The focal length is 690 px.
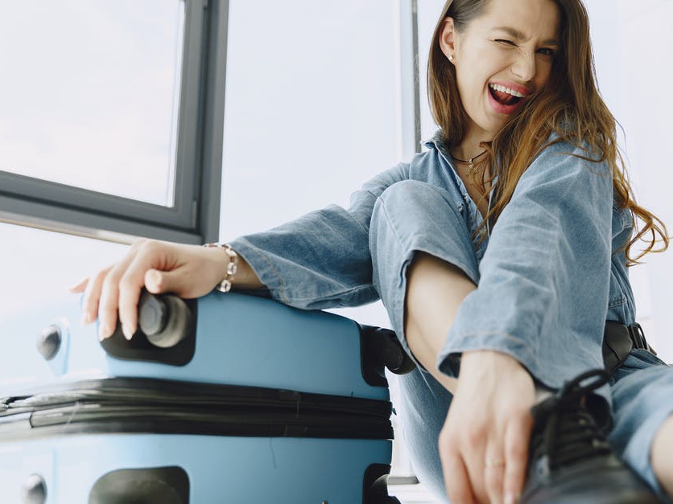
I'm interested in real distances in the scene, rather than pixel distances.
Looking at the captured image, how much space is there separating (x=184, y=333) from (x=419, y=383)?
0.31 meters

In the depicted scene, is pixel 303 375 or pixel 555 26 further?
pixel 555 26

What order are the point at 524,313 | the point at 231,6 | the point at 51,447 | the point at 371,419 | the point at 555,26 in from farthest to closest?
the point at 231,6 > the point at 555,26 > the point at 371,419 > the point at 51,447 > the point at 524,313

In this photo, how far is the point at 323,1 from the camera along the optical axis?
8.03 feet

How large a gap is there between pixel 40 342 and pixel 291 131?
5.41 ft

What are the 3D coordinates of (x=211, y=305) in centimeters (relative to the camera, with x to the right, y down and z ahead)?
(-12, 5, 66)

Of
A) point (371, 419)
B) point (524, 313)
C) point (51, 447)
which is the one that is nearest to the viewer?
point (524, 313)

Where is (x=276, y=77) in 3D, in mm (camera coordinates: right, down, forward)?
(-193, -565, 2246)

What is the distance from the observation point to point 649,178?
2296 millimetres

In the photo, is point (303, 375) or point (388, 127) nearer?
point (303, 375)

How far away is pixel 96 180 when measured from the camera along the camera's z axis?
71.7 inches

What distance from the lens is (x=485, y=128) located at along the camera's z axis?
1017 millimetres

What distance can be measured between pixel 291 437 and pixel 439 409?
20cm

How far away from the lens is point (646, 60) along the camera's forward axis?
2.36 meters

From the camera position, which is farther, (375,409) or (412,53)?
(412,53)

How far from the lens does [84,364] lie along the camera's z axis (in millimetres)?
636

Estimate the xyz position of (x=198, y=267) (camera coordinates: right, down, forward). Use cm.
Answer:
(-13, 1, 67)

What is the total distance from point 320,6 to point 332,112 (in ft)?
1.28

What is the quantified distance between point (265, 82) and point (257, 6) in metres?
0.25

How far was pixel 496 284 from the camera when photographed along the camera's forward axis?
20.6 inches

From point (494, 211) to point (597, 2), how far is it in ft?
6.51

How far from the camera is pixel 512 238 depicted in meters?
0.58

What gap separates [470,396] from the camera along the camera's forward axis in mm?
465
